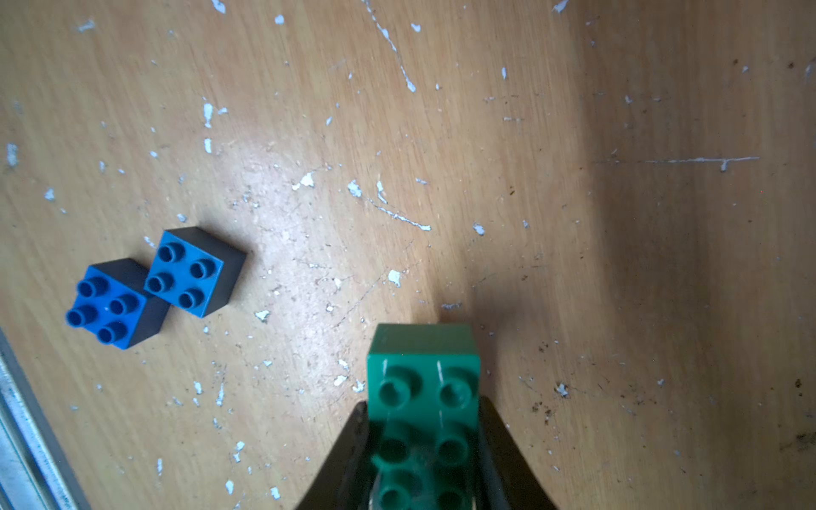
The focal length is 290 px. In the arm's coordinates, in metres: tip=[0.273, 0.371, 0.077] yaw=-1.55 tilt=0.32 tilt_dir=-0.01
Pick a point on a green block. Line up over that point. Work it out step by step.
Green block: pixel (423, 358)
Going straight down, the gripper lands at: (413, 416)
Offset right in the image: about 0.003 m
Offset up in the image: about 0.025 m
Image right, in the arm's axes = (cos(yaw), sin(yaw)) = (cos(-1.55), sin(-1.55)) = (0.021, -1.000)
Image up, in the arm's axes = (-sin(yaw), cos(yaw)) = (1.000, 0.021)
Move = offset right * image right + offset up * image up = 0.003 * (0.021, -1.000) + 0.025 * (1.000, 0.021) = (0.025, -0.002) m
Goal = tip + move = (0.273, 0.371) + (0.025, -0.002) = (0.298, 0.369) m
Length of the move = sqrt(0.025^2 + (-0.002)^2) = 0.025 m
Already lined up (within 0.02 m)? 0.025 >= 0.02, so no
